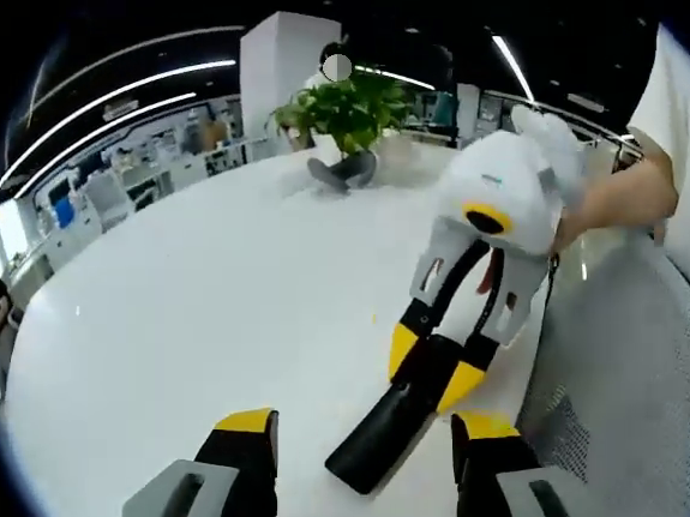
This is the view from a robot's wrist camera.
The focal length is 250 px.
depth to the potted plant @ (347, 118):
55 centimeters.
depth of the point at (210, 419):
16 centimeters.
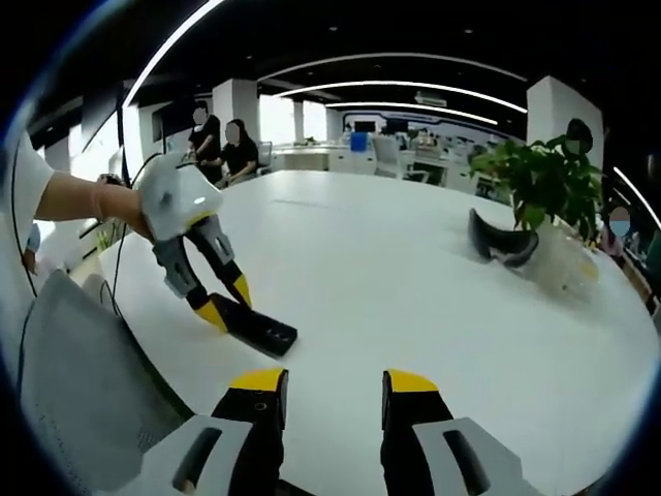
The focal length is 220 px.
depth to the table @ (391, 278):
33 centimeters.
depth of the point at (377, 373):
20 centimeters.
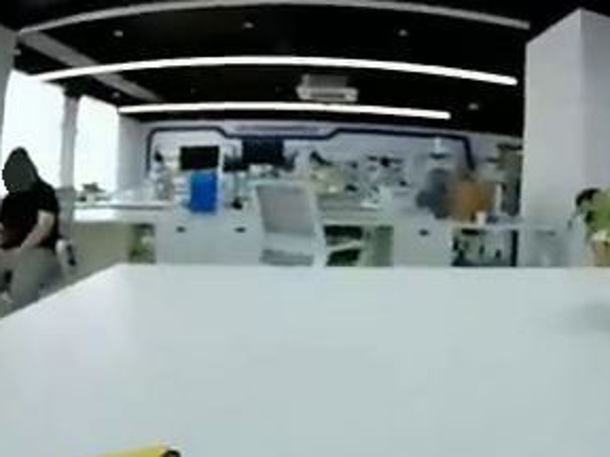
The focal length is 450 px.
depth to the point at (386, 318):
74 centimeters.
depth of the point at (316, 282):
103 centimeters.
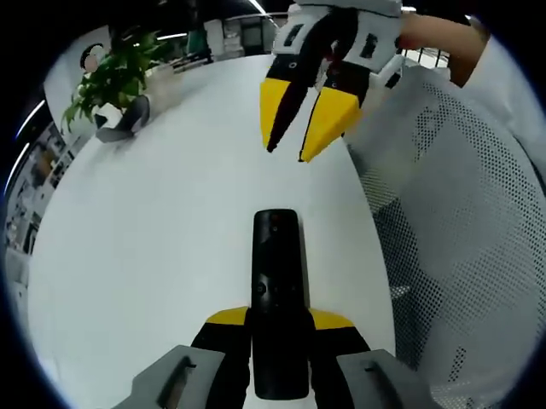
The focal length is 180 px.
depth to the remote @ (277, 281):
12 centimeters.
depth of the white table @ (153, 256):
15 centimeters.
